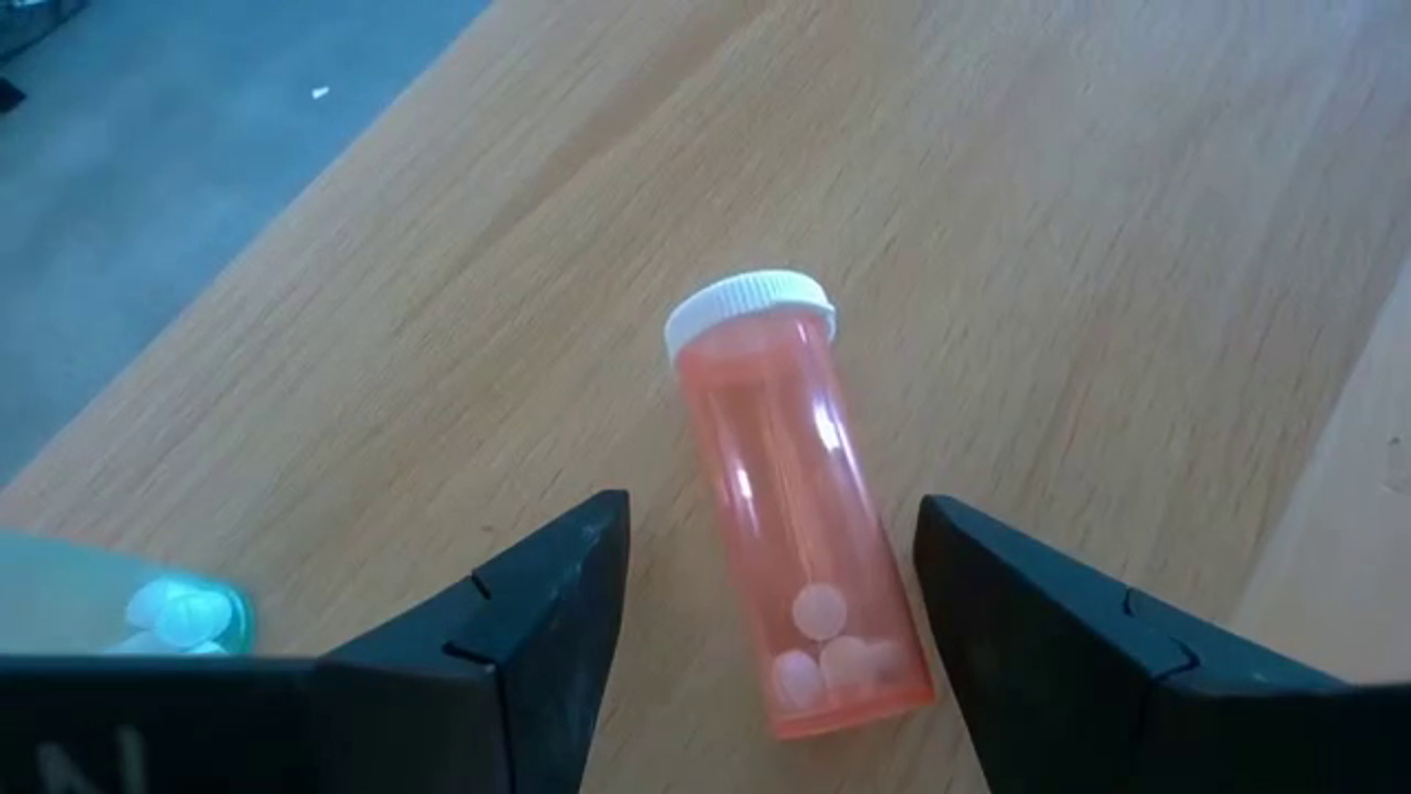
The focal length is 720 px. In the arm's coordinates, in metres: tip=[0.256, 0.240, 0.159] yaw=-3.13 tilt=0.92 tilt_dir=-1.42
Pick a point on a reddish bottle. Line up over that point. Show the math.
Reddish bottle: pixel (799, 537)
Going straight down, the gripper lands at: (777, 528)
Offset right in the image ~ 0.003 m
Offset up in the image ~ -0.001 m
Image right, in the arm's axes = (cos(yaw), sin(yaw)) = (cos(-3.13), sin(-3.13)) = (-1.000, -0.012)
Image up, in the arm's axes = (-sin(yaw), cos(yaw)) = (0.012, -1.000)
Move = offset right * image right + offset up * image up = 0.003 * (-1.000, -0.012) + (-0.001) * (0.012, -1.000) = (-0.003, 0.001) m
New position = tip + move = (0.256, 0.240) + (-0.003, 0.001) = (0.253, 0.241) m
Distance to move = sqrt((-0.003)**2 + 0.001**2) = 0.003 m
Lined up before moving (within 0.02 m)? 0.003 < 0.02, so yes
